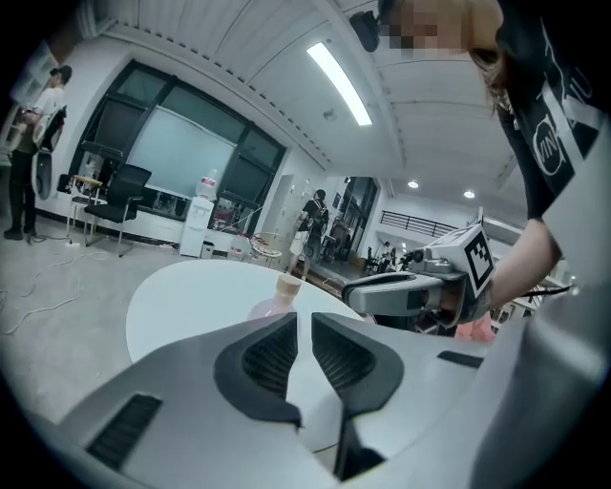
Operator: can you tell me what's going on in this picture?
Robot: a wide-angle view from a gripper shows a round white table with a corked bottle on it, another person's arm with a gripper on the right, and a few people standing around a bright room.
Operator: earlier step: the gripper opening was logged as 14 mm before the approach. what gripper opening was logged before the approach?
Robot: 14 mm
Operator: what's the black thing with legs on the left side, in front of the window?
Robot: it's a black chair.
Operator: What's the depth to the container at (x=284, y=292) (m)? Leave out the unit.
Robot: 0.17
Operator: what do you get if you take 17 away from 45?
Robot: 45 minus 17 is 28.
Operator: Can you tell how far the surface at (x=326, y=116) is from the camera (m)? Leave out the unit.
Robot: 1.55
